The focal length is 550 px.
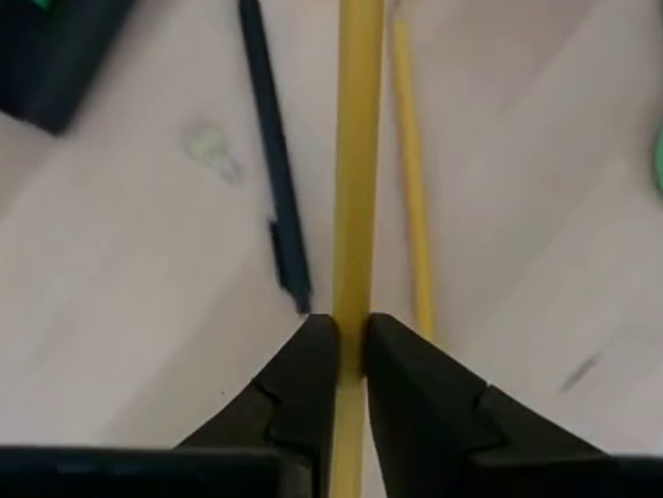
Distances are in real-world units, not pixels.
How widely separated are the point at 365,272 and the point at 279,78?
0.509 feet

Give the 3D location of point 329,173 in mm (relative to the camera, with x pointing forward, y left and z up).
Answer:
(233, 1, 32)

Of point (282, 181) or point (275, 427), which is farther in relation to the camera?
point (282, 181)

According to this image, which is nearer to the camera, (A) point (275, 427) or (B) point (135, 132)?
(A) point (275, 427)

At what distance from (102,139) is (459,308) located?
16.9 cm

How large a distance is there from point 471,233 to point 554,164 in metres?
0.046

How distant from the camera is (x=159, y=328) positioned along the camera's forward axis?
230 mm

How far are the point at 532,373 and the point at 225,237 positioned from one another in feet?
0.480

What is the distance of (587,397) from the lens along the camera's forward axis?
0.250m

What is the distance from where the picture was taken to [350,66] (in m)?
0.086

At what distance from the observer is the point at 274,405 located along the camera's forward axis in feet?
0.219

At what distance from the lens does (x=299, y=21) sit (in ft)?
0.749

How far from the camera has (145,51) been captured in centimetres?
22.3

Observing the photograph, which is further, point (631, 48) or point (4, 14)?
point (631, 48)

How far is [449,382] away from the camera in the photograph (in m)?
0.075

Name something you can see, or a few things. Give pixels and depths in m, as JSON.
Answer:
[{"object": "yellow pencil", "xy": [355, 137], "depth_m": 0.089}, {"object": "black pen", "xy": [270, 137], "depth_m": 0.226}]

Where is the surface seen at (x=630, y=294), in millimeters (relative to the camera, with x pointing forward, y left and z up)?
(249, -129, -20)

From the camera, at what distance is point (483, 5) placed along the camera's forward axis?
235 millimetres
